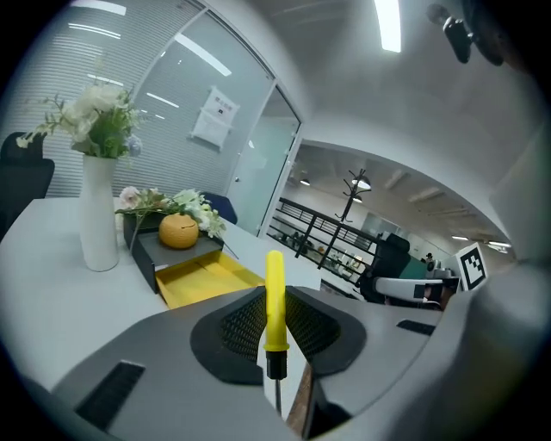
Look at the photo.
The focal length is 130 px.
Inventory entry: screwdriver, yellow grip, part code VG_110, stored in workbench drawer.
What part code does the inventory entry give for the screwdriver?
VG_110
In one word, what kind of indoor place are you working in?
Office
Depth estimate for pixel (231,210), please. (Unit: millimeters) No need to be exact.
approximately 1193 millimetres
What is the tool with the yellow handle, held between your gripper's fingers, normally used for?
Turning screws
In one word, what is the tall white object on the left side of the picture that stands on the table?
Vase
